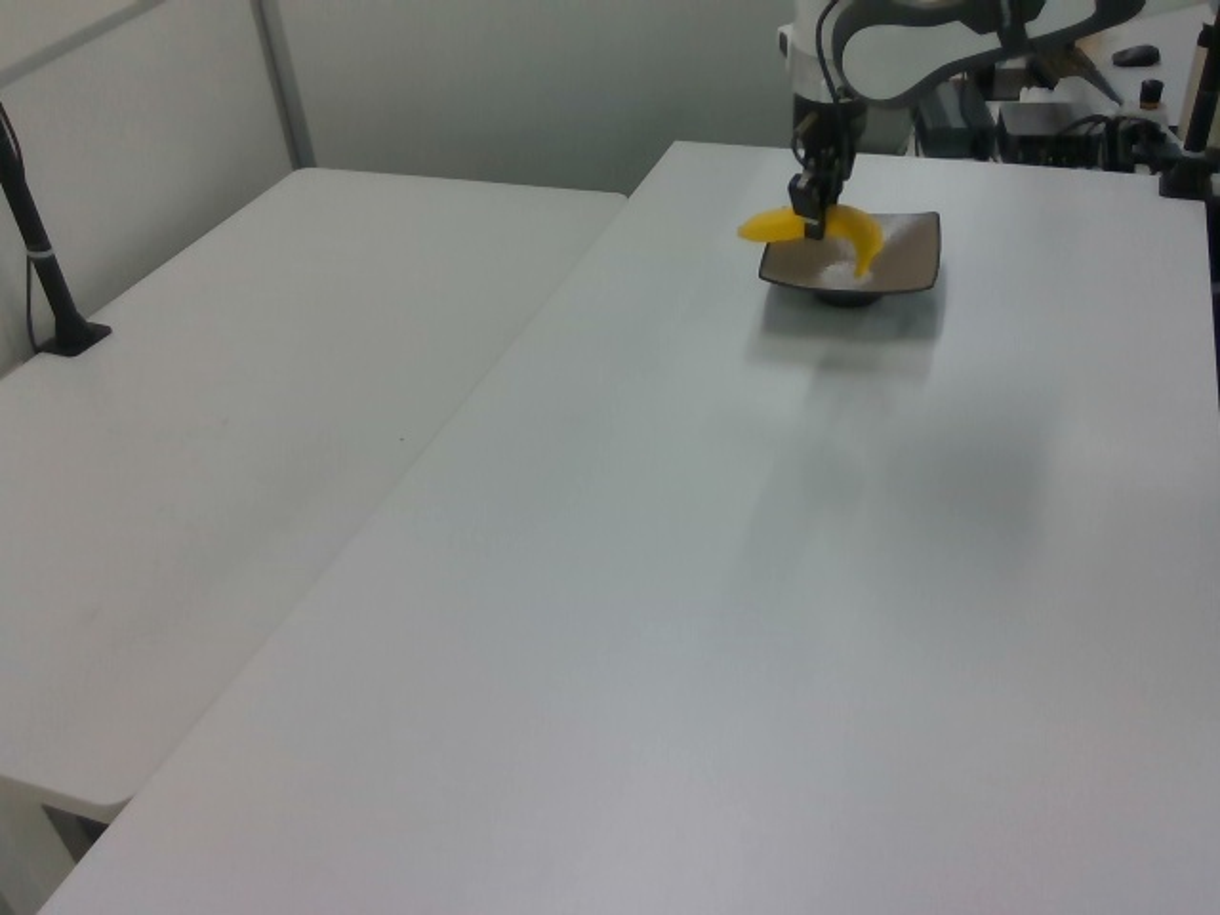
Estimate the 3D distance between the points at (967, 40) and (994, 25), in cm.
2.4
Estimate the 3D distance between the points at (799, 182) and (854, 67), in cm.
21.1
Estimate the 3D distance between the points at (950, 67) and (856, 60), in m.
0.079
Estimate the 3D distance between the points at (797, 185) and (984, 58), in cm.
27.8
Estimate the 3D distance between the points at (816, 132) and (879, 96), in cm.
17.2
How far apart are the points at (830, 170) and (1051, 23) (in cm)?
33.2
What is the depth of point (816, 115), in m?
1.180
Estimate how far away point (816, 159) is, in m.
1.211
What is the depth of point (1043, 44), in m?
0.940
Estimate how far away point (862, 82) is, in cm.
101.5
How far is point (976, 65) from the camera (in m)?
0.972
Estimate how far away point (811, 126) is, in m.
1.188
